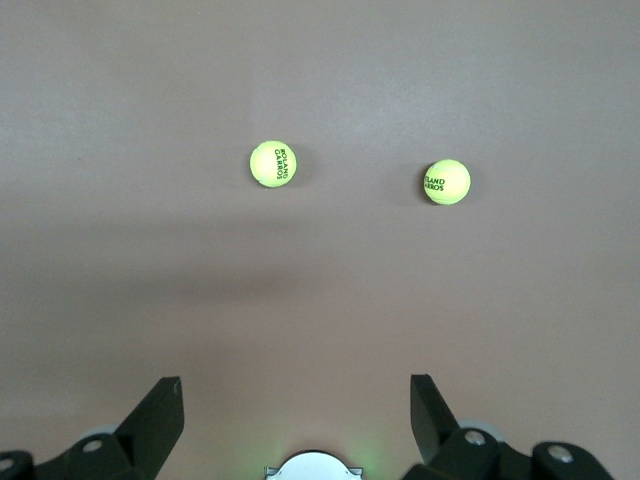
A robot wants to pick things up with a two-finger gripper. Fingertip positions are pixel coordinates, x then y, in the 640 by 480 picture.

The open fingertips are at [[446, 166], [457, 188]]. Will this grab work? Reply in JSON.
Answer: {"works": false, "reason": "too_narrow"}

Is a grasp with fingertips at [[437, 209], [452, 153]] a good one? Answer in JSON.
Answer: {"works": true}

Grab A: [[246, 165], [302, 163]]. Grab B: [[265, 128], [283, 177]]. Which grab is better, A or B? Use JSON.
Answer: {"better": "A", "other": "finger_hits_object"}

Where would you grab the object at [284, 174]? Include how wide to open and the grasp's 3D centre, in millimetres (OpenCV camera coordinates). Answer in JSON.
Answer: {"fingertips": [[269, 135], [279, 192]], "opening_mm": 87, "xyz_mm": [-74, -118, 592]}

